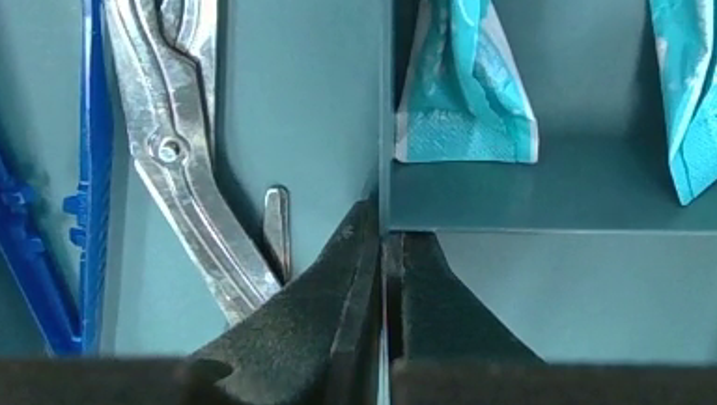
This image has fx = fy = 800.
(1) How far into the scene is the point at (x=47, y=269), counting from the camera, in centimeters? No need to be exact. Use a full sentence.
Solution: In this image, the depth of the point at (x=47, y=269) is roughly 15 cm.
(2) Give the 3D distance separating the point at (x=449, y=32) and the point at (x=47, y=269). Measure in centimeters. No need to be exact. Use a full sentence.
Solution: Going straight from the point at (x=449, y=32) to the point at (x=47, y=269) covers 9 cm.
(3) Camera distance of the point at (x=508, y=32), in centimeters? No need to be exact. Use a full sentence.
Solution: The distance between the lens and the point at (x=508, y=32) is 13 cm.
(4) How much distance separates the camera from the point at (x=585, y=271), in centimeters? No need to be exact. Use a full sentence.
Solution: Along the camera's viewing axis, the point at (x=585, y=271) is 16 cm out.
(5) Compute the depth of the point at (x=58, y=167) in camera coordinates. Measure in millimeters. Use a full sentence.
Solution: The point at (x=58, y=167) lies at roughly 145 mm from the camera.
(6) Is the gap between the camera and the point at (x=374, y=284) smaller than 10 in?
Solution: Yes
